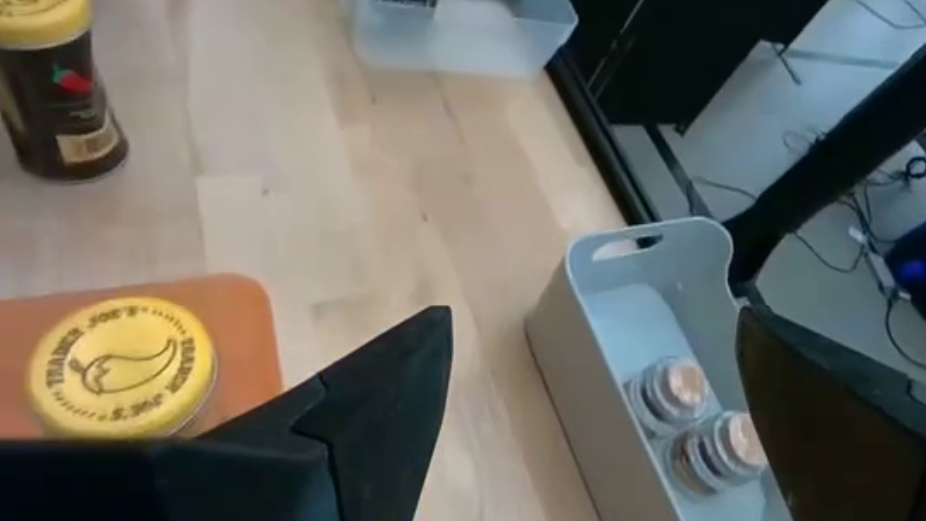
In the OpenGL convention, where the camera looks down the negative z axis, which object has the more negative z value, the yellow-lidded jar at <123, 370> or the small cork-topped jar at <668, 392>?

The small cork-topped jar.

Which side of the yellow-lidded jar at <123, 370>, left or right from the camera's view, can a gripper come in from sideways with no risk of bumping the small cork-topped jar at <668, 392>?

Left.

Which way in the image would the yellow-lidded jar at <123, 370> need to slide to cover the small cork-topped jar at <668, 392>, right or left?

Right.

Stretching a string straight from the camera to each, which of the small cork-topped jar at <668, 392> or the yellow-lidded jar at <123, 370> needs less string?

The yellow-lidded jar.

